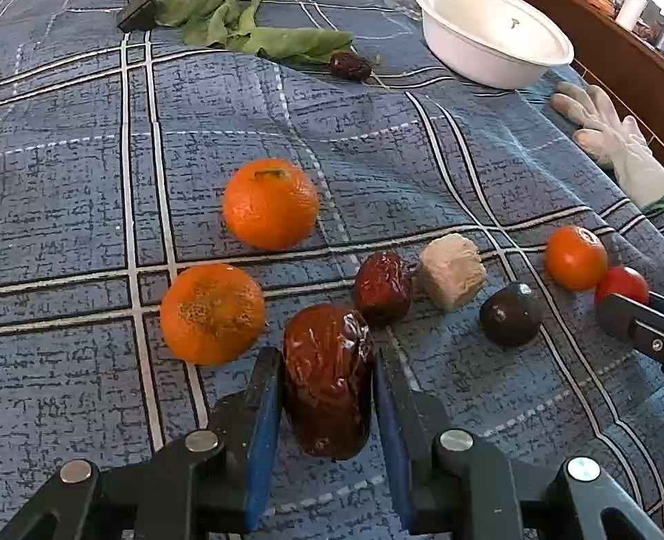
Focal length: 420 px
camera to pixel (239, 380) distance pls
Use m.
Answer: The camera is 0.127 m from pixel (239, 380).
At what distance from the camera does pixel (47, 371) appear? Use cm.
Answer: It's about 11.0 cm away.
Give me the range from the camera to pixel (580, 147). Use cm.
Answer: About 27.9 cm.
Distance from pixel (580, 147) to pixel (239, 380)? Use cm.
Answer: They're about 29.9 cm apart.
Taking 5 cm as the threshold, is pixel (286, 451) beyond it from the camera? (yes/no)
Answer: yes
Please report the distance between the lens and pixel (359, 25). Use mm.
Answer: 333 mm.
